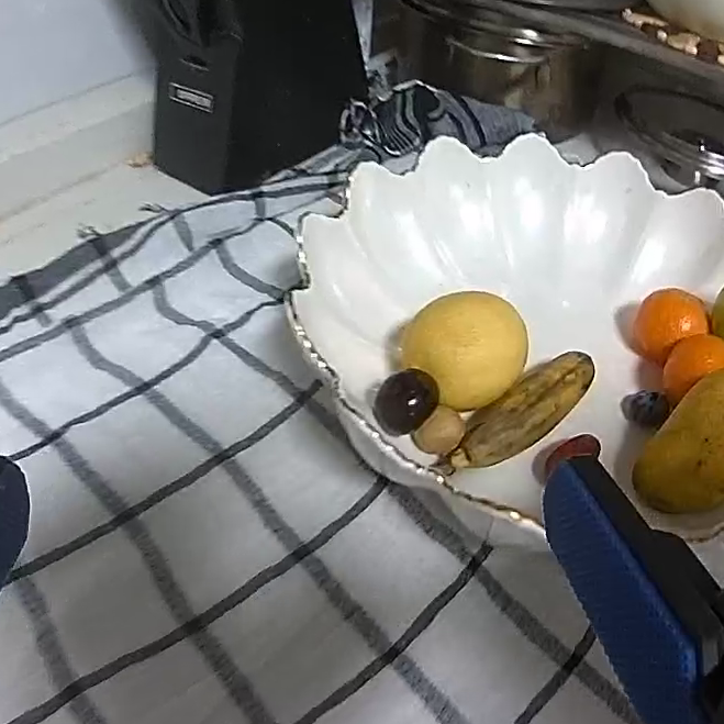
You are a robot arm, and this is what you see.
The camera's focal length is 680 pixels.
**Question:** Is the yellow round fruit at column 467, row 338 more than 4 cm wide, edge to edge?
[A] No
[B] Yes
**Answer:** [B]

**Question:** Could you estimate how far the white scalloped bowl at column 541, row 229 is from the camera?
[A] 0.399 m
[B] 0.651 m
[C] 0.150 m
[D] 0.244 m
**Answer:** [A]

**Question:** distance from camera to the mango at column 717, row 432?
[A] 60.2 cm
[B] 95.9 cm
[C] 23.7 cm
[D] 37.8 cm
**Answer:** [C]

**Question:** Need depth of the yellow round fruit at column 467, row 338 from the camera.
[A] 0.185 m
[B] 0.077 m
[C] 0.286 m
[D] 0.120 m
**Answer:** [C]

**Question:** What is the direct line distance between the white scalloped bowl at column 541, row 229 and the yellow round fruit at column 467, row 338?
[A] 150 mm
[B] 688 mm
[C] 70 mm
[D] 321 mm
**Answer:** [A]

